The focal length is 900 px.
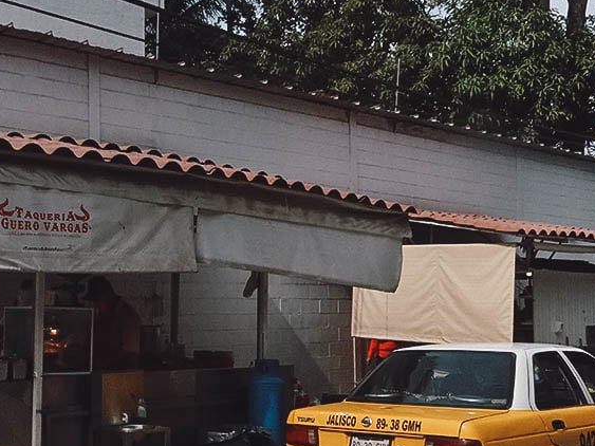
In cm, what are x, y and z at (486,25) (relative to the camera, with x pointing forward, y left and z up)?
(2084, -407, 428)

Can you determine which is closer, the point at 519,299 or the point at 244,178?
the point at 244,178

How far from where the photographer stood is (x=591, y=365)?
7935 mm

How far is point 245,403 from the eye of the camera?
8227mm

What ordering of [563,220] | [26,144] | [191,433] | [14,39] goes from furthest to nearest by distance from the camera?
[563,220]
[14,39]
[191,433]
[26,144]

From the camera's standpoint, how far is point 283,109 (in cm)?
1343

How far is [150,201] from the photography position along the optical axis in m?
7.13

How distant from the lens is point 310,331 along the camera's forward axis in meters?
13.3

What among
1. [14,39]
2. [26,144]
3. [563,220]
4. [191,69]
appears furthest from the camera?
[563,220]

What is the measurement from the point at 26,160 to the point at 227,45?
68.8 ft

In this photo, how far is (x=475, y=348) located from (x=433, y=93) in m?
14.7

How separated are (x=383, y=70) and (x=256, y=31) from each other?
21.3 ft

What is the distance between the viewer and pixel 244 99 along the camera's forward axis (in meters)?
12.8

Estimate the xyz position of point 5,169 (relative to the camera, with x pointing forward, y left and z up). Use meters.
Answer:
(6.28, 2.09, 0.39)

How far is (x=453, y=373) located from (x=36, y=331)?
321cm

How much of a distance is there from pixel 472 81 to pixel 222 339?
10.7 meters

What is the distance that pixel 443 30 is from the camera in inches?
853

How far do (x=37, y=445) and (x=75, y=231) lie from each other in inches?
65.3

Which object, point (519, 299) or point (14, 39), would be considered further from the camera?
point (519, 299)

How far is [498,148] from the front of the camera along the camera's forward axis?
17265mm

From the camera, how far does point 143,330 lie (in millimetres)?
9687

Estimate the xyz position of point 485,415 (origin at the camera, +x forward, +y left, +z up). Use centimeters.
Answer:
(625, -127, -132)

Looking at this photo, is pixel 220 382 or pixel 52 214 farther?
pixel 220 382
